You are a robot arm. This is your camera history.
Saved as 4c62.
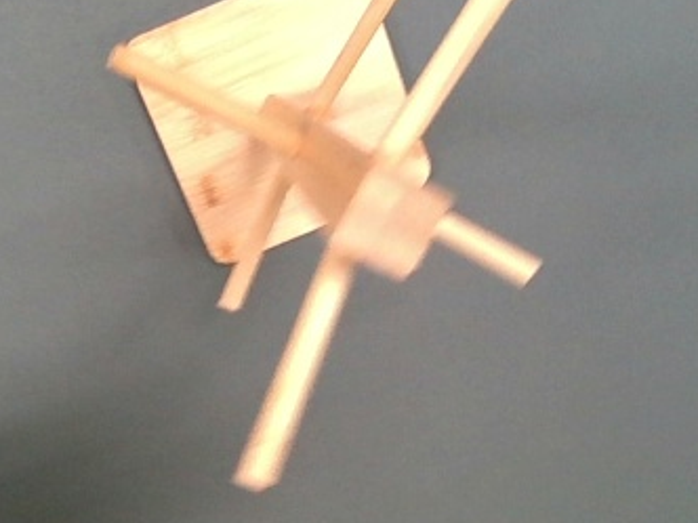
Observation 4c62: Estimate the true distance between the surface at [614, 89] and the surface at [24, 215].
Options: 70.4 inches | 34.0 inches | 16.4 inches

16.4 inches

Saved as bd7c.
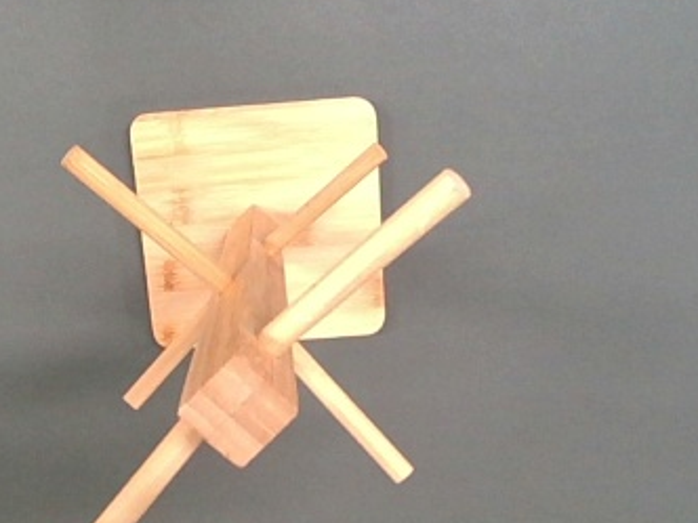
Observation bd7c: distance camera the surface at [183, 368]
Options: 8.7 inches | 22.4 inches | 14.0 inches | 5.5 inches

22.4 inches

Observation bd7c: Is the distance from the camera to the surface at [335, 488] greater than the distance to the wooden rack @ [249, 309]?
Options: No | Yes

Yes

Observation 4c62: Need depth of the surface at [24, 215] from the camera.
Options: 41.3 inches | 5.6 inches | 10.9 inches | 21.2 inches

21.2 inches

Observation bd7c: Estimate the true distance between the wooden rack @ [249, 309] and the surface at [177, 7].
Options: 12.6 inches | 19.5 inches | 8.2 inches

12.6 inches

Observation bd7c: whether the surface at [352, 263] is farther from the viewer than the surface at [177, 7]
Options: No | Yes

No

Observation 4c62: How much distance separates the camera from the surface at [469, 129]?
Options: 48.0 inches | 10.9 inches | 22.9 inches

22.9 inches

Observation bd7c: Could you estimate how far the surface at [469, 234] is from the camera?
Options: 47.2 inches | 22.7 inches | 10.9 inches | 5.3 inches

22.7 inches

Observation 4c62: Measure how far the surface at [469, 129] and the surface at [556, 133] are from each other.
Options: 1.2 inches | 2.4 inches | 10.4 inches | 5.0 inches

2.4 inches

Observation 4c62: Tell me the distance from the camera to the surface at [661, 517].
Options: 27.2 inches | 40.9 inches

27.2 inches

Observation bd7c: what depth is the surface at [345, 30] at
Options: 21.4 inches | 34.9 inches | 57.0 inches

21.4 inches

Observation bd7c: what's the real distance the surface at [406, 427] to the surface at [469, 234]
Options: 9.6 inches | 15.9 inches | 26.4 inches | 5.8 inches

5.8 inches

